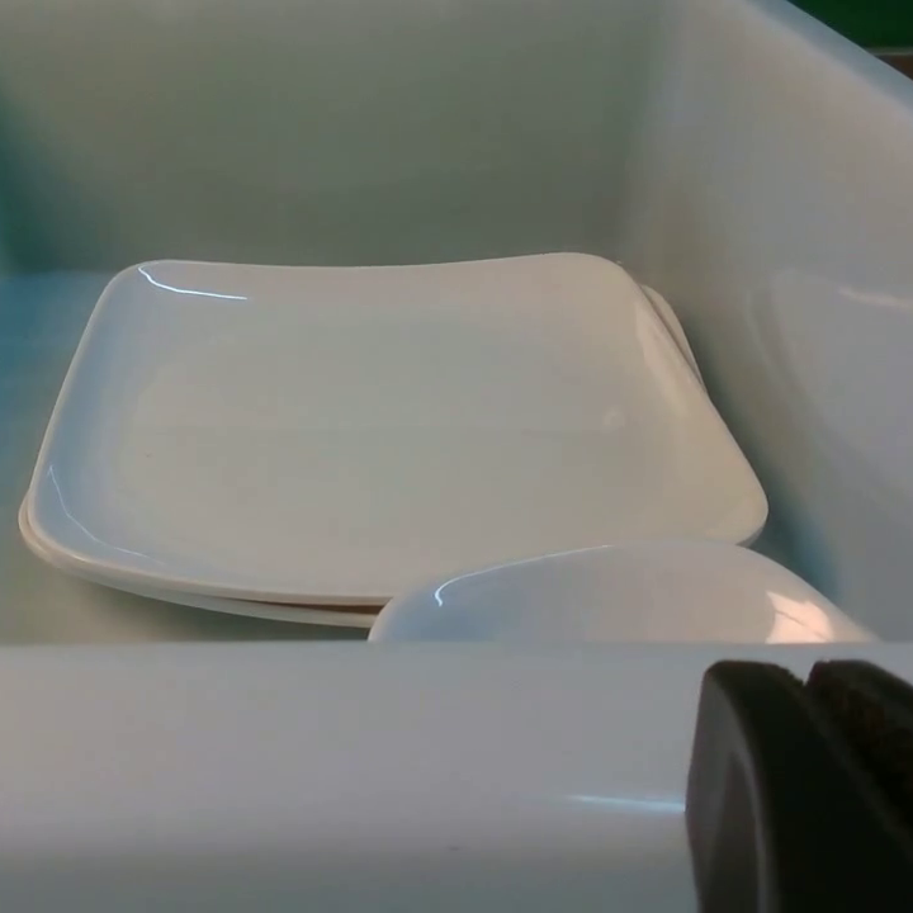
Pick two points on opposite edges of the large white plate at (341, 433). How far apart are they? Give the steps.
True span ≈ 25.2 cm
Edge pixels: (46, 436), (724, 425)
Span in pixels = √((724 − 46)² + (436 − 425)²) = 678 px
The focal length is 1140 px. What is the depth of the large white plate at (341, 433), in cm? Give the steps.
Distance from the camera = focal length × true span ÷ span in pixels = 1140 × 25.2 ÷ 678 = 42.4 cm
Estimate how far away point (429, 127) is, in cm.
54.9
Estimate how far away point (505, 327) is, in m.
0.52
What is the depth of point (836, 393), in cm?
37.4
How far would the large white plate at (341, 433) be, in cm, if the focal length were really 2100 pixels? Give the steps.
Distance from the camera = focal length × true span ÷ span in pixels = 2100 × 25.2 ÷ 678 = 78.1 cm
